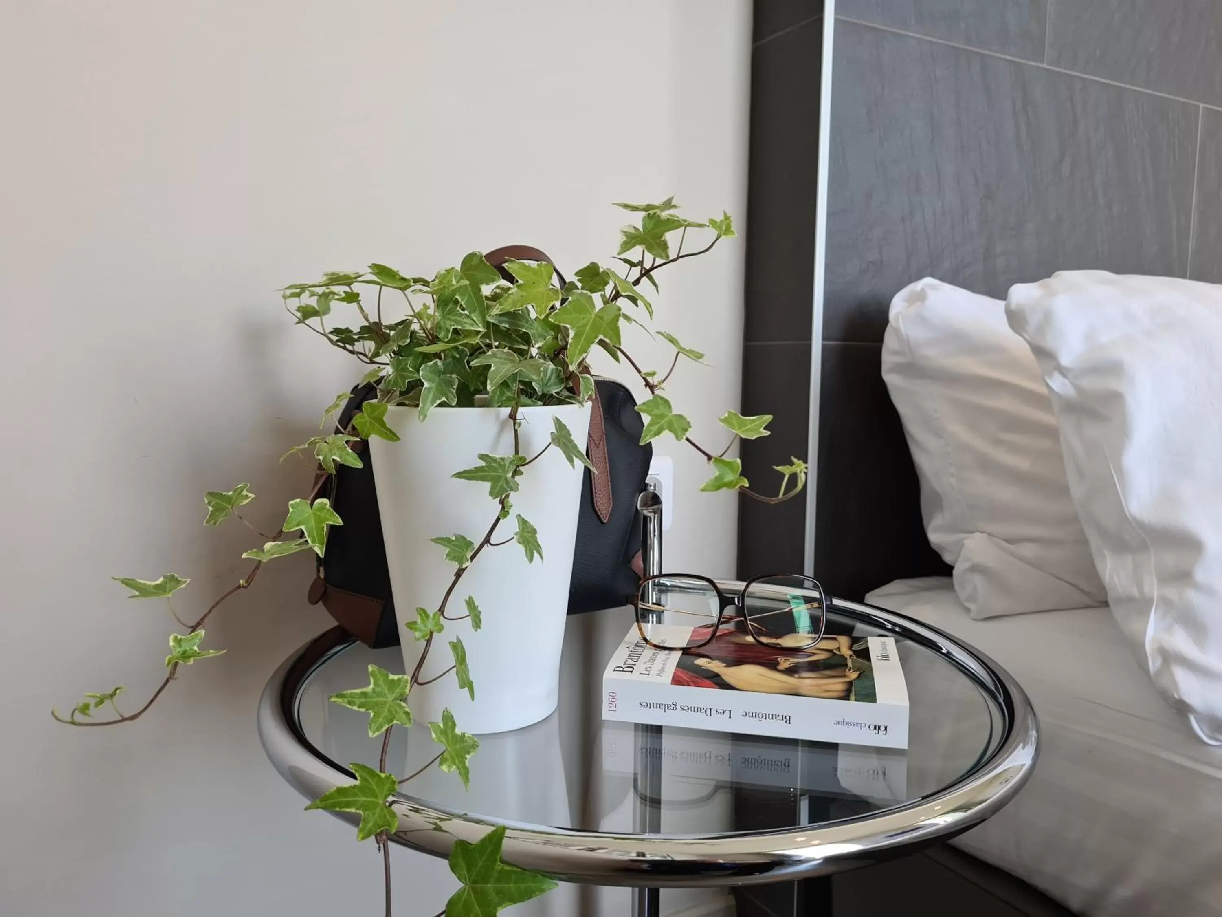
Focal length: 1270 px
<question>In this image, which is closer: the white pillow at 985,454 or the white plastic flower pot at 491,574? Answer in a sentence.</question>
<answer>Between the white pillow at 985,454 and the white plastic flower pot at 491,574, the one more in the foreground is the white plastic flower pot.</answer>
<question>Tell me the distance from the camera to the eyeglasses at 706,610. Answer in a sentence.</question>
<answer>From the lens, the eyeglasses at 706,610 are about 100.4 cm away.</answer>
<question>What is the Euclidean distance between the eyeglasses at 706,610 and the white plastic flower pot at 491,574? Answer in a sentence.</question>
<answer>Between the eyeglasses at 706,610 and the white plastic flower pot at 491,574, the distance is 29.3 cm.</answer>
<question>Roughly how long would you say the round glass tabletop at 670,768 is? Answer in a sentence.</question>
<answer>Measured along its longest side, the round glass tabletop at 670,768 is about 43.7 cm.</answer>
